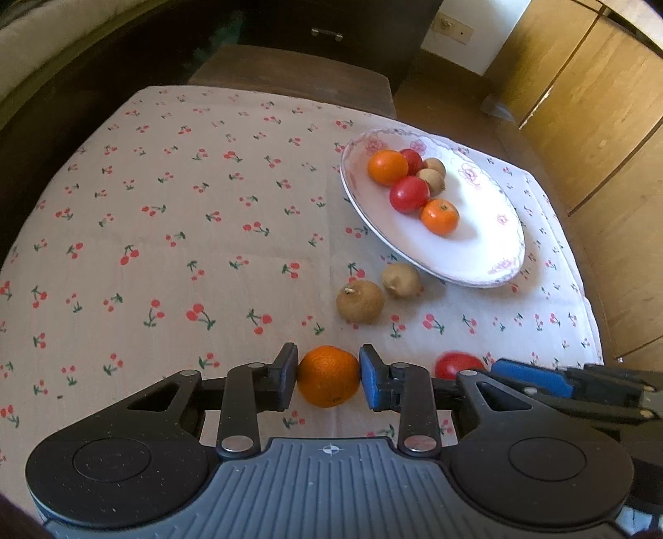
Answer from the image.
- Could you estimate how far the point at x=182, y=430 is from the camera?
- 6.2 cm
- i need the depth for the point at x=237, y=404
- 7.8 cm
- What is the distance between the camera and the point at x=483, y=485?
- 4.5 cm
